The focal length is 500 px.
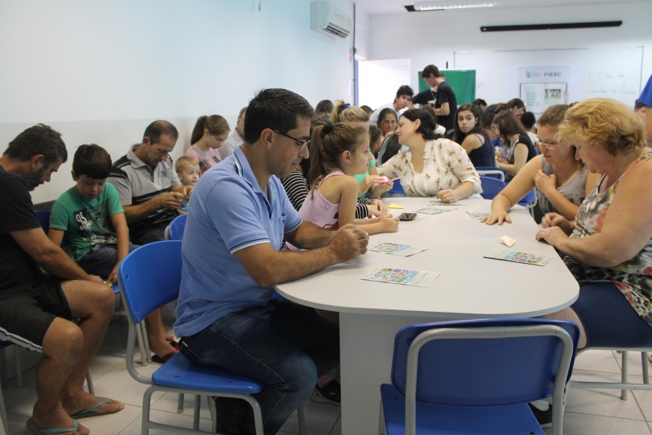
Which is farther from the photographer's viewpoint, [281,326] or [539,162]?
[539,162]

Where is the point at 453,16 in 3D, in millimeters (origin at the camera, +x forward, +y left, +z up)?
(9945, -2516, 3955)

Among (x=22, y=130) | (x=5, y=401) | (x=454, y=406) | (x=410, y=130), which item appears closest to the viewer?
(x=454, y=406)

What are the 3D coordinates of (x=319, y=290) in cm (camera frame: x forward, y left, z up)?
(153, 2, -22)

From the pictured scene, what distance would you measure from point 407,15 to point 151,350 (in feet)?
29.7

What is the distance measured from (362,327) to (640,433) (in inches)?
52.9

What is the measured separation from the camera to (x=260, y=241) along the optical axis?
1.50 m

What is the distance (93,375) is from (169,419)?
69 centimetres

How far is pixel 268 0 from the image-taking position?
5.60m

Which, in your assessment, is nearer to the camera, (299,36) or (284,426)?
(284,426)

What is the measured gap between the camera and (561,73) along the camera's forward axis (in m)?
9.84

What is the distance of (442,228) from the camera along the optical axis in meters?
2.32

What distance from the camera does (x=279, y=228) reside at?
1.82 metres

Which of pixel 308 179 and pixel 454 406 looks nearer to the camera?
pixel 454 406

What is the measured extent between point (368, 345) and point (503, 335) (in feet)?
1.90

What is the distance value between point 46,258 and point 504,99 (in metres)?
9.75

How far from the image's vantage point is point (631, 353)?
2818 millimetres

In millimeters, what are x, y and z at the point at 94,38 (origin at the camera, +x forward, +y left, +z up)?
(3301, 1518, 1169)

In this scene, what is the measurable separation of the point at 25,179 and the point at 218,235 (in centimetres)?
124

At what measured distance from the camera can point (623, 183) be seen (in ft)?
5.66

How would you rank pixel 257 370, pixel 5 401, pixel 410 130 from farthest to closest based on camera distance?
1. pixel 410 130
2. pixel 5 401
3. pixel 257 370

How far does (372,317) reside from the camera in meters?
1.58

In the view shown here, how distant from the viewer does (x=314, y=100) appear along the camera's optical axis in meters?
7.16
